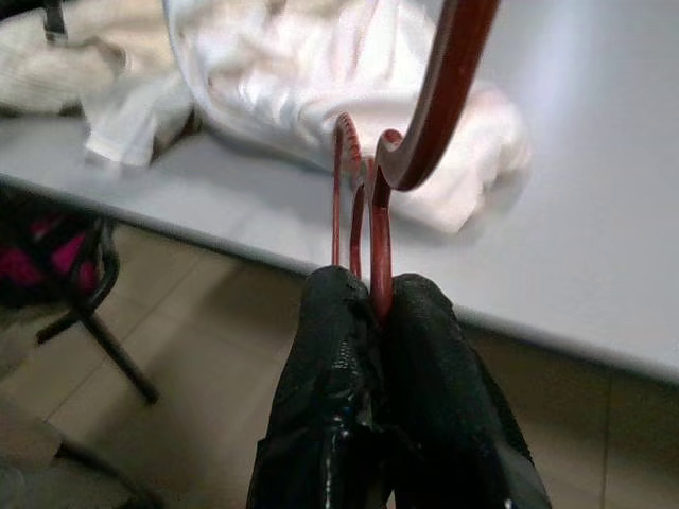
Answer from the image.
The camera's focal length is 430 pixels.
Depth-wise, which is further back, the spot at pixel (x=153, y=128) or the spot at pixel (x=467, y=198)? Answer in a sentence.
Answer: For the spot at pixel (x=153, y=128) versus the spot at pixel (x=467, y=198), the deeper object is the spot at pixel (x=153, y=128).
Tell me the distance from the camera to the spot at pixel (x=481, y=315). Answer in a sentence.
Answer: The spot at pixel (x=481, y=315) is at a depth of 8.0 inches.
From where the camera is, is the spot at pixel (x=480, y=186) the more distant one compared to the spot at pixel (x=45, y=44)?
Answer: no
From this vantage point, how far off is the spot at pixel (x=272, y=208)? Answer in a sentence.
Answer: Measured from the camera, the spot at pixel (x=272, y=208) is 10.9 inches away.
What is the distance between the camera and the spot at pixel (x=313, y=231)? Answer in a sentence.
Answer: From the look of it, the spot at pixel (x=313, y=231) is 10.1 inches from the camera.
